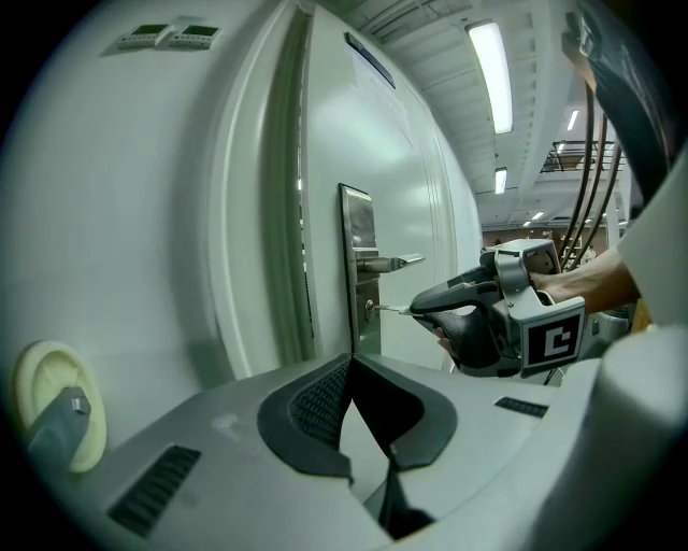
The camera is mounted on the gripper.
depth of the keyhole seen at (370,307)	26.3 cm
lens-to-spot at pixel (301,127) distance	17.8 cm
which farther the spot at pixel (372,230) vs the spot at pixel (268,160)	The spot at pixel (372,230)
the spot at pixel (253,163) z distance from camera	16.2 cm
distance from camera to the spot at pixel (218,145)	12.8 cm
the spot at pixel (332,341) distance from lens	21.8 cm
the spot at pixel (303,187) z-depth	18.7 cm
